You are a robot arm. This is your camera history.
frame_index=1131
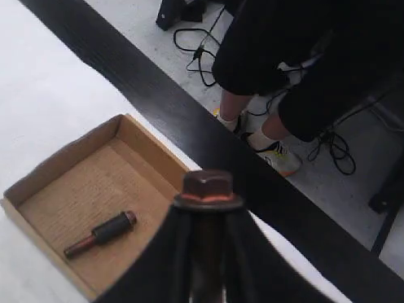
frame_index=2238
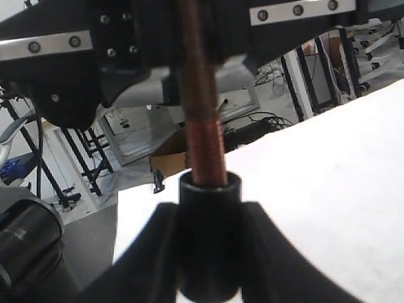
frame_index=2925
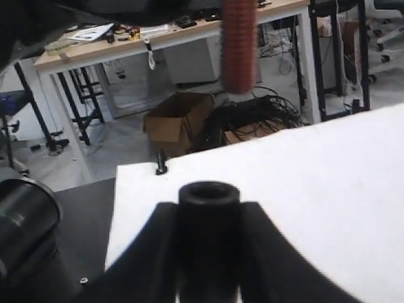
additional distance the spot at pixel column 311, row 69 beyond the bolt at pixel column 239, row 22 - 180 cm.
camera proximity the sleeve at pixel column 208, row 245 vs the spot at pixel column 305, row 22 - The sleeve at pixel column 208, row 245.
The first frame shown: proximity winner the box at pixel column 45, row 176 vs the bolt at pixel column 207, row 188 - The bolt.
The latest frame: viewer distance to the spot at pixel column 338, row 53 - 229 cm.
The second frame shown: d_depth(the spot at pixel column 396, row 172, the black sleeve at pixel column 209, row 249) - 42 cm.
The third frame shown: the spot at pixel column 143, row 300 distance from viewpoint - 7 cm.
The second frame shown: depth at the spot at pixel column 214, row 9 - 9 cm.
